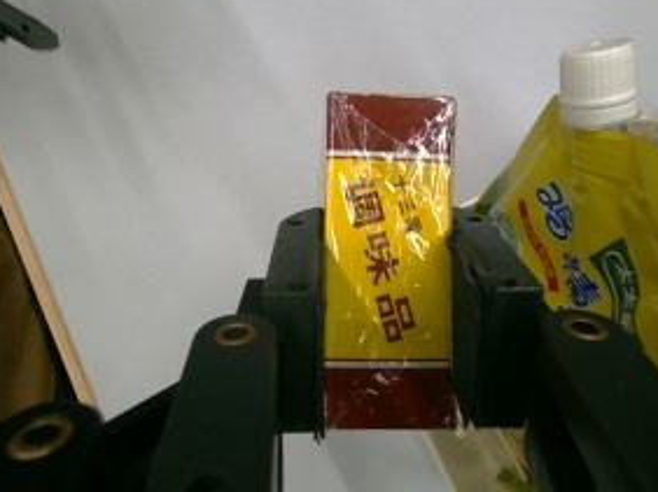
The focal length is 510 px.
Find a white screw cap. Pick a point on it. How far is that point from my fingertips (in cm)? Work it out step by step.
Where the fingertips would meet: pixel (377, 241), depth ≈ 11.2 cm
White screw cap: pixel (598, 80), depth ≈ 14.0 cm
Forward = object depth - fingertip depth = 14.0 - 11.2 = 2.8 cm
Right of the fingertips ≈ 6.3 cm
Down from the fingertips ≈ -4.3 cm
Straight-line distance = sqrt(forward^2 + right^2 + down^2) = sqrt(2.8^2 + 6.3^2 + (-4.3)^2) = 8.1 cm
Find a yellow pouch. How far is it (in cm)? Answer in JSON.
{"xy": [603, 236], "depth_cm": 15.8}
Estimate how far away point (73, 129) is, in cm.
34.3
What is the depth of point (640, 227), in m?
0.139
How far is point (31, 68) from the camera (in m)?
0.353
